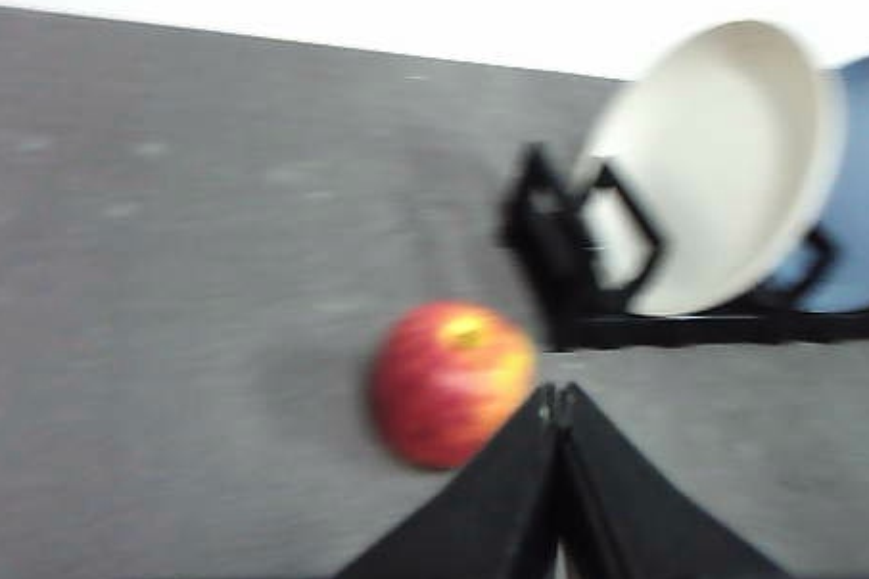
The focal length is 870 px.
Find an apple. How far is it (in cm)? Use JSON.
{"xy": [449, 384], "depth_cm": 39.3}
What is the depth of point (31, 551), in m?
0.334
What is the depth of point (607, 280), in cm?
57.4
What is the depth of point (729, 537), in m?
0.086
